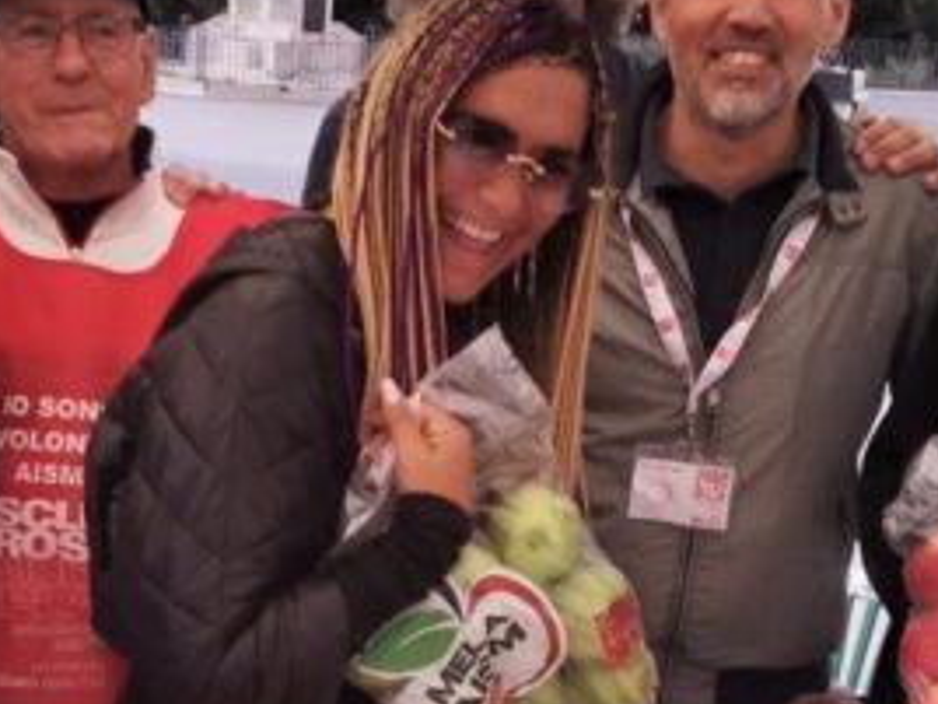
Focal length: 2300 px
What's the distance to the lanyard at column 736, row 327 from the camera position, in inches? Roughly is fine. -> 83 inches
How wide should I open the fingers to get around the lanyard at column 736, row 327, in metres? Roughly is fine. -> 0.17 metres
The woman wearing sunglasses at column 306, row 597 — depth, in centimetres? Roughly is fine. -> 161 centimetres
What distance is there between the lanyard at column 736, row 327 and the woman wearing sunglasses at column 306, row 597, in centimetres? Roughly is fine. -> 69 centimetres
